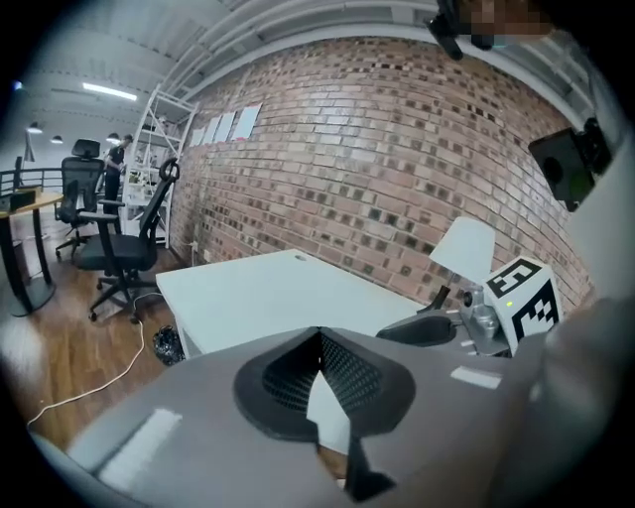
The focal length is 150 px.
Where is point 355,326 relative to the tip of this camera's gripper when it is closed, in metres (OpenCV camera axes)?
(0.084, 0.119, 0.208)

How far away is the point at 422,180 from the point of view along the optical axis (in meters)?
0.509

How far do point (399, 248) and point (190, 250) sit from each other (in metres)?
1.789

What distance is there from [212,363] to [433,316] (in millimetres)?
223

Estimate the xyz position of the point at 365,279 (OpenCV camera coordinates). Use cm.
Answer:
(22.7, 12.2, 65.5)

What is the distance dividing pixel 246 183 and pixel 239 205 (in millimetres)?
158

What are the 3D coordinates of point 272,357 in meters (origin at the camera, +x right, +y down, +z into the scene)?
(-0.021, 0.051, 0.061)

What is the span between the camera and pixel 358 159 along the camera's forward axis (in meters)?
0.599

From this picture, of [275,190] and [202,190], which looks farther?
[202,190]

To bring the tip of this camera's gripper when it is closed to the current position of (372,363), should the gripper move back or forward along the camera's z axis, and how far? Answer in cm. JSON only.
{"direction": "back", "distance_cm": 5.5}

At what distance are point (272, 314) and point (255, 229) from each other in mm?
712

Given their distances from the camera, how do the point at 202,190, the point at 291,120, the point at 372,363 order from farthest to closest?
the point at 202,190 > the point at 291,120 > the point at 372,363

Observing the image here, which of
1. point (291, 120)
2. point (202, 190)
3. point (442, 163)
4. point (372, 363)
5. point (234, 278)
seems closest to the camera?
point (372, 363)

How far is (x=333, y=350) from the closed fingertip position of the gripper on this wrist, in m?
0.030

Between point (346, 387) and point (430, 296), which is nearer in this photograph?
point (346, 387)

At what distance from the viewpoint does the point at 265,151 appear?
789mm

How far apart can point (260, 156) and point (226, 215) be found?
0.483 m

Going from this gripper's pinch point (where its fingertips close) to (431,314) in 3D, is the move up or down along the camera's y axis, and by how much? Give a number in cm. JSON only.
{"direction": "down", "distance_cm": 2.8}

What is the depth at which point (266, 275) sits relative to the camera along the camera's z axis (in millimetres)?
420

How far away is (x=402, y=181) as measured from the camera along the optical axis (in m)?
0.543

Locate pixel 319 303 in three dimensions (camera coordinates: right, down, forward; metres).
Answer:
(0.011, 0.131, 0.372)

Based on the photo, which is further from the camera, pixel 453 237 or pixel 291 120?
pixel 291 120

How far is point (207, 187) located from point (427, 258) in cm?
160.0

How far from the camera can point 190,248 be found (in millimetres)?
1290

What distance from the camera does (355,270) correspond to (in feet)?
2.193

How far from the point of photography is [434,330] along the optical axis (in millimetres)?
142

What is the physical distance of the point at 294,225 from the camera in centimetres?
76.7
